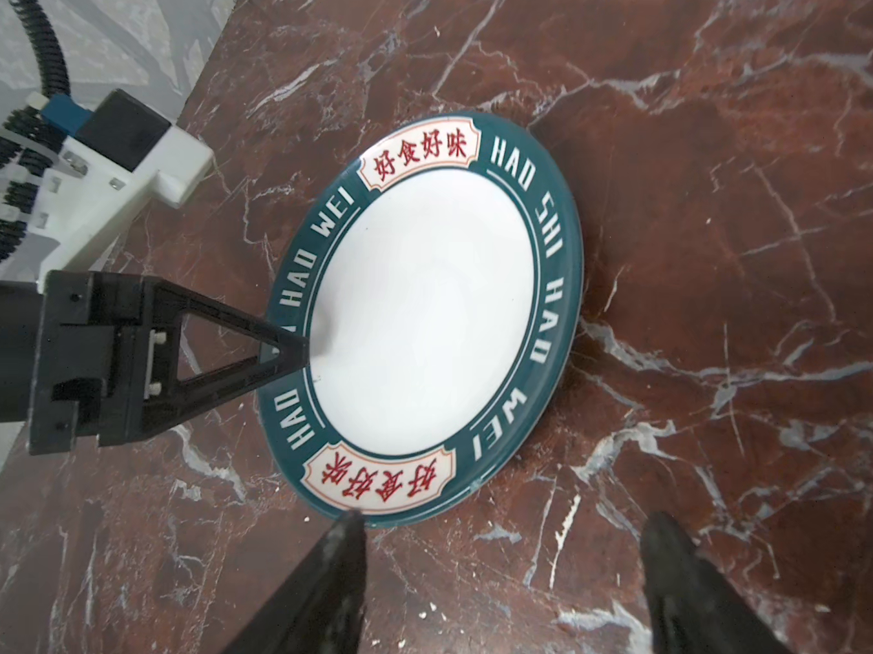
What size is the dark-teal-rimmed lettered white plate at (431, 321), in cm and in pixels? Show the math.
True size ~ 19.4 cm
Opposite edges: (371, 526), (471, 111)
Size in pixels = sqrt((471 - 371)**2 + (526 - 111)**2) = 427 px
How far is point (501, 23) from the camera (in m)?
0.29
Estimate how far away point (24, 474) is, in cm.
41.4
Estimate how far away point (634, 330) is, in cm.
18.1
